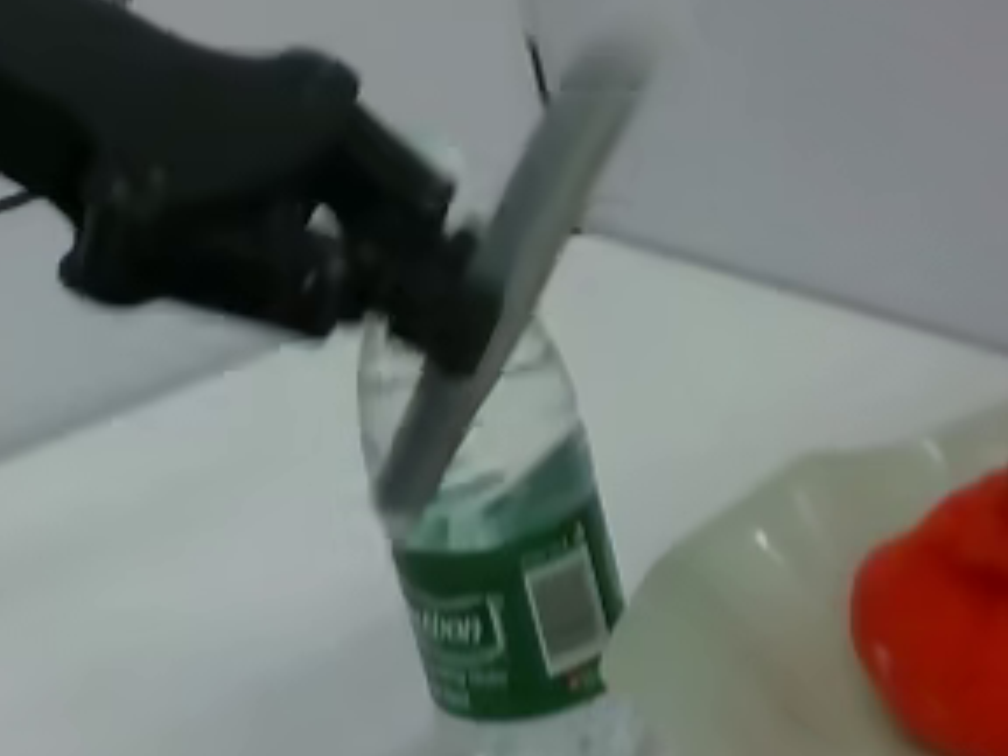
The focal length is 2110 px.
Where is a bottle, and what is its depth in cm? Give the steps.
Location: (512, 582)
Edges: (402, 594), (607, 546)
Apparent size = √((607 − 402)² + (594 − 546)²) = 211 px
Real size ≈ 5.7 cm
Depth = focal length × real size / apparent size = 2110 × 5.7 / 211 = 57.0 cm
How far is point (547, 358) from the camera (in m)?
0.566
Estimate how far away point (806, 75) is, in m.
0.833
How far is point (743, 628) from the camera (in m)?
0.578
